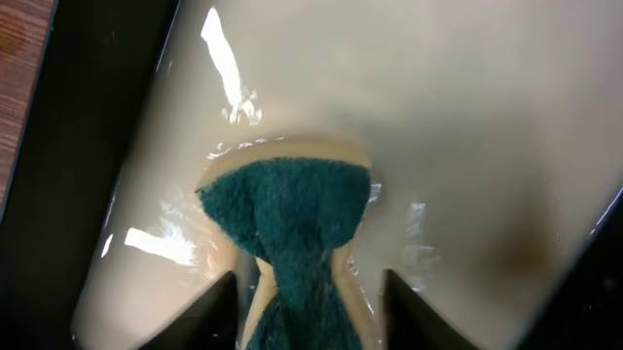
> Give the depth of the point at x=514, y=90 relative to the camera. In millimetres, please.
111
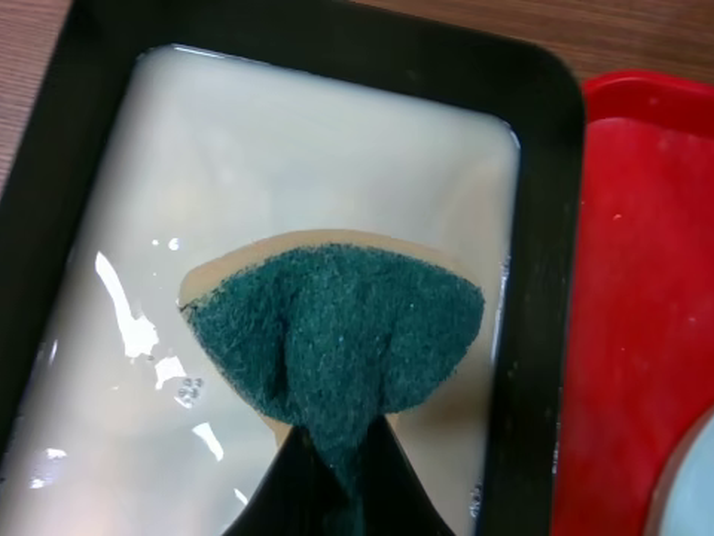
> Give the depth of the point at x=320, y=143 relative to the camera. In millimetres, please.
206
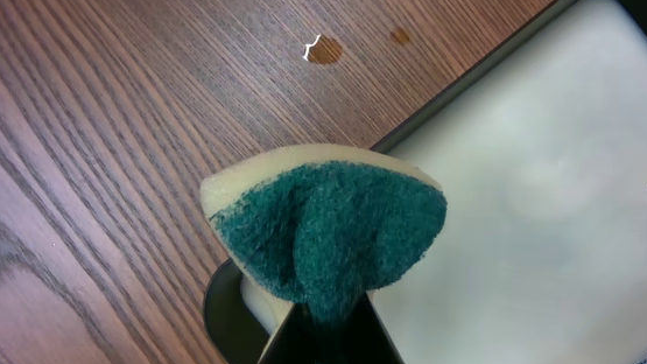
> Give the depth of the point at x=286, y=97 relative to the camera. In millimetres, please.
202
